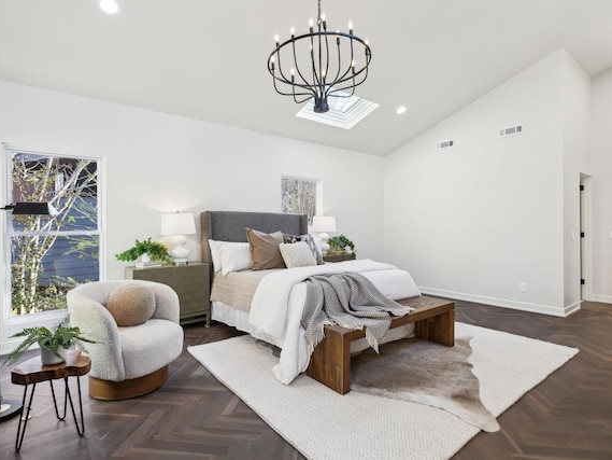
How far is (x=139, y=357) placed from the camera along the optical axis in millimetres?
2363

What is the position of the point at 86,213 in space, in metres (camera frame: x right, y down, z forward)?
(-2.49, -0.18, 3.84)

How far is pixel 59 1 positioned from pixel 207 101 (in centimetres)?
178

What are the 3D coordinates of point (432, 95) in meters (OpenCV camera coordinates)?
(1.91, -2.03, 5.23)

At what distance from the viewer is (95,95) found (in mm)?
3737

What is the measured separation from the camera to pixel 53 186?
3669mm

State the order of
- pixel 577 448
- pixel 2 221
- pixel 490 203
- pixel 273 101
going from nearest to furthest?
pixel 577 448 → pixel 2 221 → pixel 273 101 → pixel 490 203

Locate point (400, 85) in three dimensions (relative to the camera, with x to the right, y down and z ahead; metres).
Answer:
(1.31, -2.01, 4.83)

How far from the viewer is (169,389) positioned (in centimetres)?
259

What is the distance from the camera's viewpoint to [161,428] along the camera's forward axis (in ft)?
6.88

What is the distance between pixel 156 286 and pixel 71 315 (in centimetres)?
66

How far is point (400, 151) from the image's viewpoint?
669 centimetres

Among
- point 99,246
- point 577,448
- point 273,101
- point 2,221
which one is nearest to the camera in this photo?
point 577,448

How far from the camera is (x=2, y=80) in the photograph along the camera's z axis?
3.26 metres

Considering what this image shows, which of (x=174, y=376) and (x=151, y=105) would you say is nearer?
(x=174, y=376)

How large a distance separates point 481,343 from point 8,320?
483 cm

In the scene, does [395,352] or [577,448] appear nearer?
[577,448]

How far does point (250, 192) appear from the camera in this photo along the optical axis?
5129 millimetres

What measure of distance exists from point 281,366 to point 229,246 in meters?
1.88

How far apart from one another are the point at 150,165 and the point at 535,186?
522cm

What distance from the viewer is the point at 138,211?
13.4 ft

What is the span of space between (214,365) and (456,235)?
178 inches

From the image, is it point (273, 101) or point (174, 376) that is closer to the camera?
point (174, 376)
